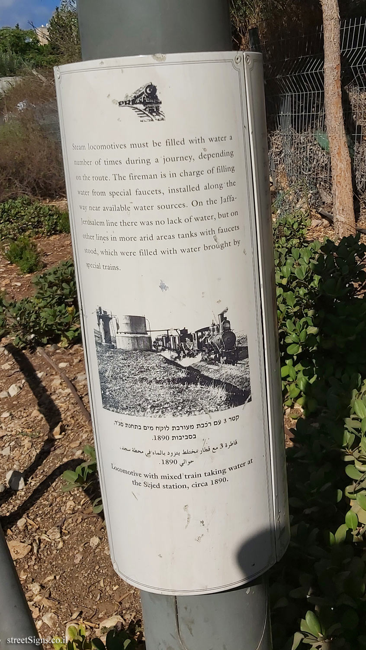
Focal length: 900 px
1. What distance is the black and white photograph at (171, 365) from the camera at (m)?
0.959 meters.
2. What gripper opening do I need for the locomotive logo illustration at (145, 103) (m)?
0.044 meters.
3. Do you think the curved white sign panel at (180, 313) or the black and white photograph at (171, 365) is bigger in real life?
The curved white sign panel.
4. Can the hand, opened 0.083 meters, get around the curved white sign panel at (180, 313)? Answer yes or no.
No.
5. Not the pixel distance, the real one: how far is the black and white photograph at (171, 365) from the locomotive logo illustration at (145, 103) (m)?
0.271 meters.
